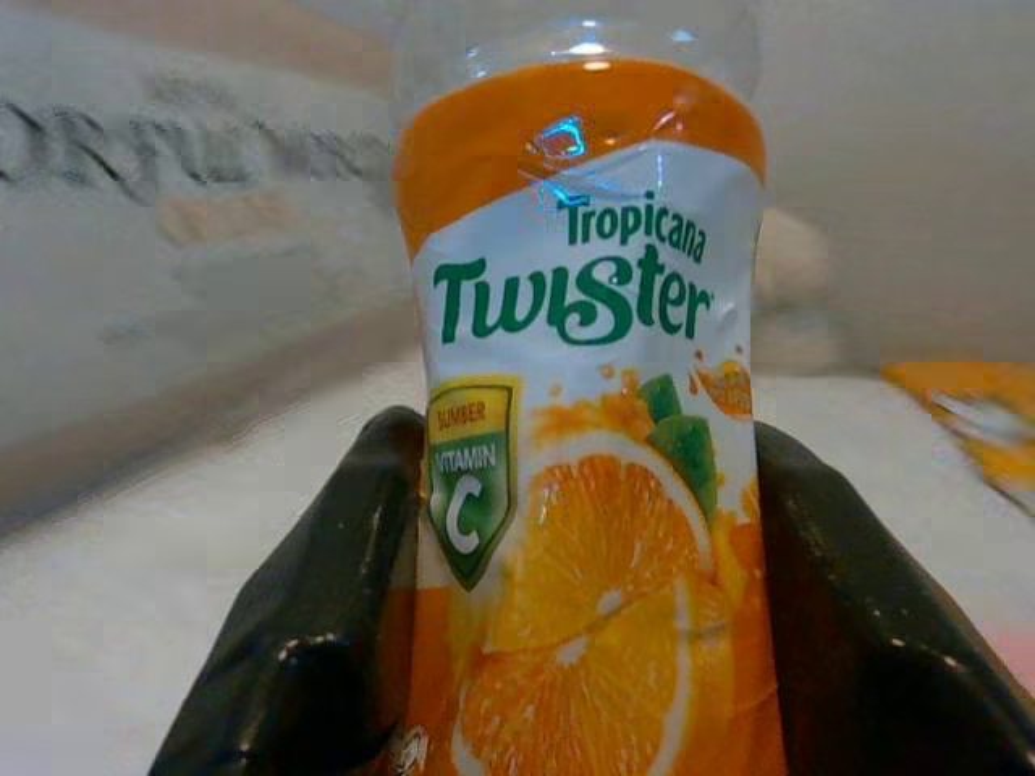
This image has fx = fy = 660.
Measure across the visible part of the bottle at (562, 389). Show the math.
Physical size ~ 4.0 cm
Opposite edges: (427, 389), (751, 389)
Size in the image = 751 - 427 = 324 px
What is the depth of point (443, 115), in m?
0.08
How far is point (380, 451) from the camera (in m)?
0.08
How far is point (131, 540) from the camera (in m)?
0.49
